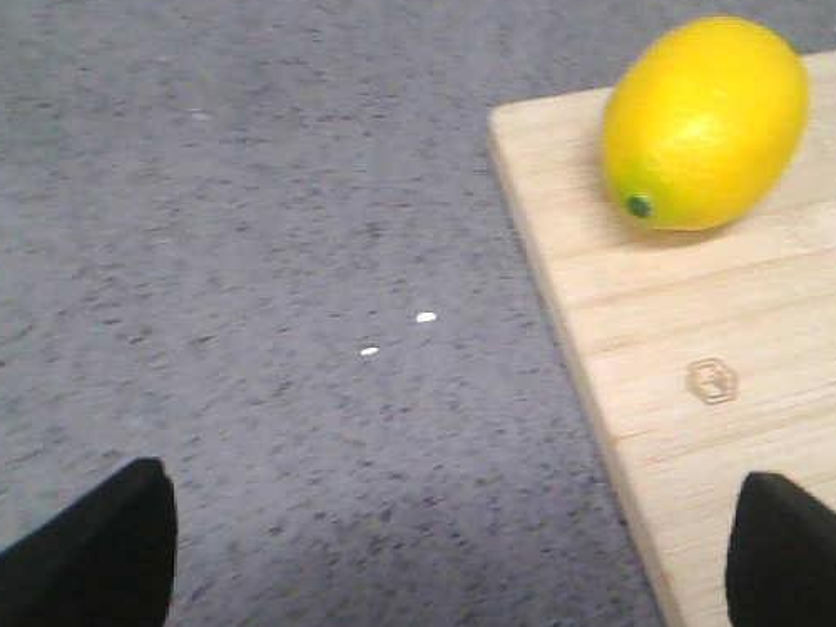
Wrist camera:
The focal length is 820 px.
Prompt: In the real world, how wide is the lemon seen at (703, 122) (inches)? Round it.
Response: 3 in

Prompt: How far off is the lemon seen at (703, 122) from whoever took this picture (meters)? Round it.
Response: 0.26 m

